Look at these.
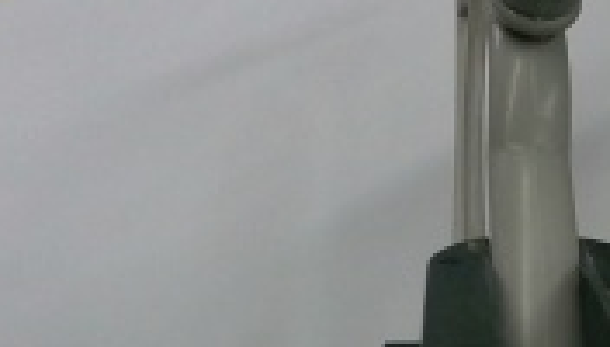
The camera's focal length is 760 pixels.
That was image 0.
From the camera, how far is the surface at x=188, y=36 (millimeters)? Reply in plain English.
About 440 mm from the camera.
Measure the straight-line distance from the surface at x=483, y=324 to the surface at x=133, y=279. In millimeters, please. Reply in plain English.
Straight line: 249 mm.
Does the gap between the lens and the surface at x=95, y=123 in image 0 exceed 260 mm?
Yes.
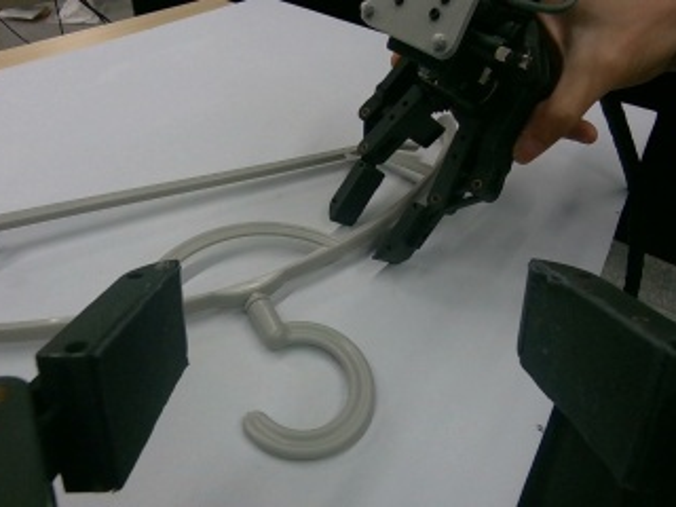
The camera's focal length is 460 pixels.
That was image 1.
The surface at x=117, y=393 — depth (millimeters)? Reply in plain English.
That's 70 mm.
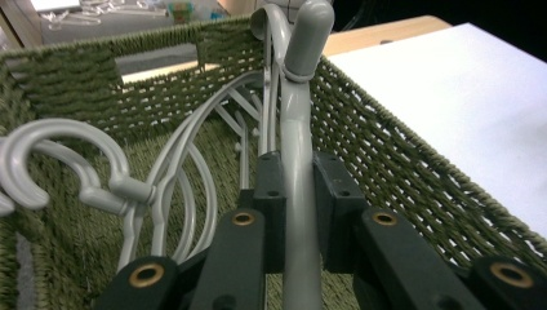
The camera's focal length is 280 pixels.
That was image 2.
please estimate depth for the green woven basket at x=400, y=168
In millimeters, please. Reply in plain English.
225 mm from the camera.
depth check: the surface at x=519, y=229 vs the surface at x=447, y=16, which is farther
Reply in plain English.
The surface at x=447, y=16 lies farther out.
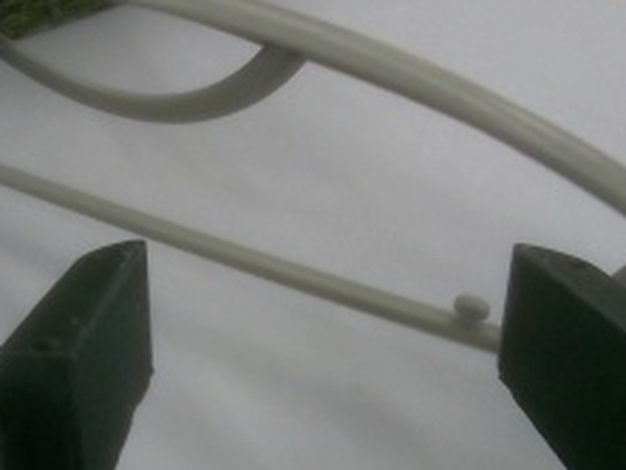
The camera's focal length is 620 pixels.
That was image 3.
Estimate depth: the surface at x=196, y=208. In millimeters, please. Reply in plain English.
Roughly 271 mm.
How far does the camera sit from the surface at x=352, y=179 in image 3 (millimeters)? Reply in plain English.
Approximately 289 mm.
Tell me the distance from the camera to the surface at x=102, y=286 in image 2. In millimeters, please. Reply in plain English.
Looks like 222 mm.
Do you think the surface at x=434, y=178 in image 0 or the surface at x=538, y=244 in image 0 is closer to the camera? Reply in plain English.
Going with the surface at x=538, y=244 in image 0.
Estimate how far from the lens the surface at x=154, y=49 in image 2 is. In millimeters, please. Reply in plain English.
Somewhere near 268 mm.
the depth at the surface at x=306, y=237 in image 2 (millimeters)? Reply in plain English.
The camera is 89 mm from the surface at x=306, y=237 in image 2.
